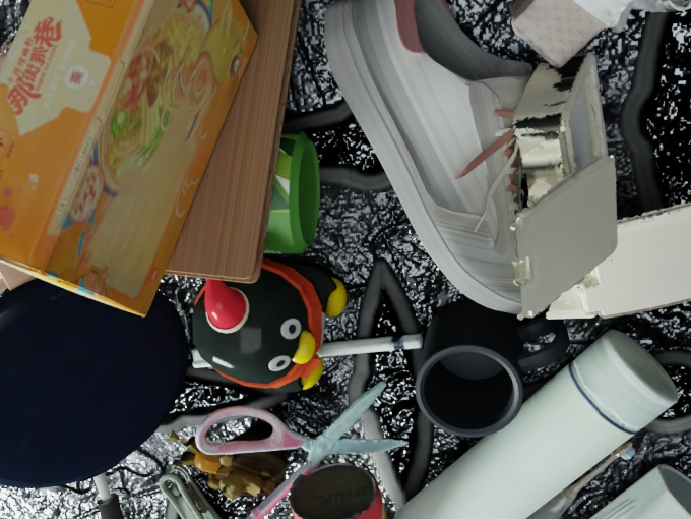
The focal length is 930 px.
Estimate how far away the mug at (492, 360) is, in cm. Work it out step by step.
Edges: (428, 325), (562, 356)
Real size ≈ 9.6 cm
Apparent size = √((562 - 428)² + (356 - 325)²) = 138 px
Depth = focal length · real size / apparent size = 930 · 9.6 / 138 = 64.7 cm
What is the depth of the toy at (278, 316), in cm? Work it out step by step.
Edges: (192, 308), (345, 307)
Real size ≈ 10.9 cm
Apparent size = √((345 - 192)² + (308 - 307)²) = 153 px
Depth = focal length · real size / apparent size = 930 · 10.9 / 153 = 66.3 cm
